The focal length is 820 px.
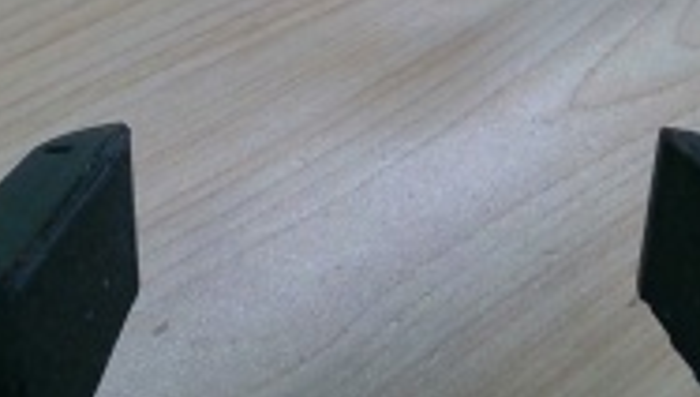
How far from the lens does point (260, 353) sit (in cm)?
13.2

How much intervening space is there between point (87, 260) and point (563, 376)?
0.262ft

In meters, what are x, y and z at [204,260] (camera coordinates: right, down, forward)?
(-0.025, 0.010, 0.140)

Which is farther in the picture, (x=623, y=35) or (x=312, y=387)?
(x=623, y=35)

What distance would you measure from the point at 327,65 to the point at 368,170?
2.7 centimetres

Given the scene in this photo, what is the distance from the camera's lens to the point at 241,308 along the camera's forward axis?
13.6 centimetres

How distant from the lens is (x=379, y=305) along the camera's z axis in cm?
13.7

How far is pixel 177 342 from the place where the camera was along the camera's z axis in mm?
132

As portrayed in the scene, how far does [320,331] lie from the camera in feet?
0.440

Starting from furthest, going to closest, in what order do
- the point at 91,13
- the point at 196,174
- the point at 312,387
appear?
1. the point at 91,13
2. the point at 196,174
3. the point at 312,387

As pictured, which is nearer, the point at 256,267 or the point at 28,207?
the point at 28,207

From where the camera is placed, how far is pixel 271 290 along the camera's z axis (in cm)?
13.8

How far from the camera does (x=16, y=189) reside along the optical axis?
82 mm

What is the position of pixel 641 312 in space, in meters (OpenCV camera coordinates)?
(0.048, 0.019, 0.138)

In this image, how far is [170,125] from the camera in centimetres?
15.5

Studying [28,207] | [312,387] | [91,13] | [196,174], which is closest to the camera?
[28,207]

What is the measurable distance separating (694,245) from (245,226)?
7.8 centimetres

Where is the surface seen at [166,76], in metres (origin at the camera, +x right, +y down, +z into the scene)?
(-0.037, -0.025, 0.162)

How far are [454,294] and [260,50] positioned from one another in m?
0.065

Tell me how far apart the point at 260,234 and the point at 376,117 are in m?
0.034

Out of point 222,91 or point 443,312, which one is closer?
point 443,312

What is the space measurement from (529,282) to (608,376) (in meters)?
0.019

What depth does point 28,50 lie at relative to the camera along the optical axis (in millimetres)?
165
